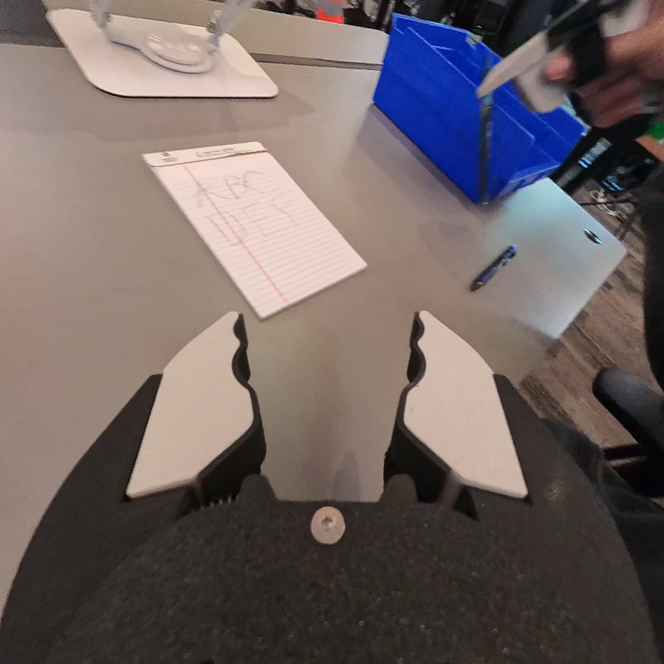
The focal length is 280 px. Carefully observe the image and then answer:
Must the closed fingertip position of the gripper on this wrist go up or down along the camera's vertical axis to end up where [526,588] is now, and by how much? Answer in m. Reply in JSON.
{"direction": "down", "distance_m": 0.048}

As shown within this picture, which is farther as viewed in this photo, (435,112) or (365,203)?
(435,112)

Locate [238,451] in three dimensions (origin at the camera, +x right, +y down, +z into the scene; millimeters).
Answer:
(-22, 28, 66)

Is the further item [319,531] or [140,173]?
[140,173]

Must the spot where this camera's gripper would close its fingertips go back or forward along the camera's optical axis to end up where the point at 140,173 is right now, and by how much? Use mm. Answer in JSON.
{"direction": "forward", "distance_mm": 118}

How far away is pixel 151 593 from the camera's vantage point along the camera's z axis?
4.1cm

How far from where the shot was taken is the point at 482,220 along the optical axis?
415 mm

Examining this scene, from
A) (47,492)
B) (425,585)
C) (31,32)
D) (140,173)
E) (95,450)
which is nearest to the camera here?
(425,585)

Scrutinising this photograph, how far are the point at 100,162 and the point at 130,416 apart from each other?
0.972 ft

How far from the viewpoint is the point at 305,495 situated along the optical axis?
18.2 cm

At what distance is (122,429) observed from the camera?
70 millimetres

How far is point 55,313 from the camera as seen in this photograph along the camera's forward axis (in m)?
0.185

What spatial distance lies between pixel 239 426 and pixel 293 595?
38 mm

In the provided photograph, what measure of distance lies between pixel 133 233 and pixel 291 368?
172 mm

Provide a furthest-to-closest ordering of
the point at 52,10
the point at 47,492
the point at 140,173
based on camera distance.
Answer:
the point at 52,10 → the point at 140,173 → the point at 47,492

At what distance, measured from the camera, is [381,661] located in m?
0.036

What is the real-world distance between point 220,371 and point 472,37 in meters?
5.979

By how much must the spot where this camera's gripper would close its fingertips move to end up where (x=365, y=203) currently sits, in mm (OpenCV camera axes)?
(42, -149, 202)

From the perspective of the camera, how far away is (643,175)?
6.931 ft

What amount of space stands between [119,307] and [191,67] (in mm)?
349

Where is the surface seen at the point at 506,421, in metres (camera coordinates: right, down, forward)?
(0.045, 0.023, 0.072)

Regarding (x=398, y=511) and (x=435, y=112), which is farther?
(x=435, y=112)

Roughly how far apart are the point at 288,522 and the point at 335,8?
219.5 cm

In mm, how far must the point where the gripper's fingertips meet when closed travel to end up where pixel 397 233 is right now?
237

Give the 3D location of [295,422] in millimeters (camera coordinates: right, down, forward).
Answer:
(-26, 65, 201)

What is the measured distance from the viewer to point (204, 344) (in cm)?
10.1

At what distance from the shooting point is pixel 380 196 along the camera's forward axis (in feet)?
1.185
